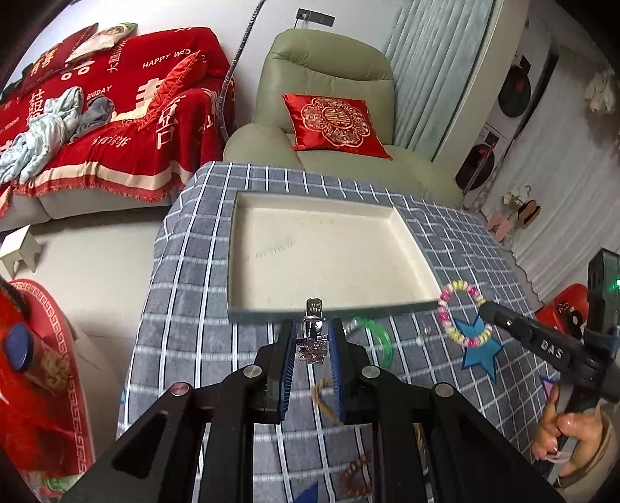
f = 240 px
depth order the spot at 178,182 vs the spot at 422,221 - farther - The spot at 178,182.
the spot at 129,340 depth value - 66.9 centimetres.
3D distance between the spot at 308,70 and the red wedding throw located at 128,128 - 91.0 centimetres.
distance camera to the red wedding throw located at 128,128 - 67.8 centimetres.
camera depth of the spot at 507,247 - 178.9 centimetres.
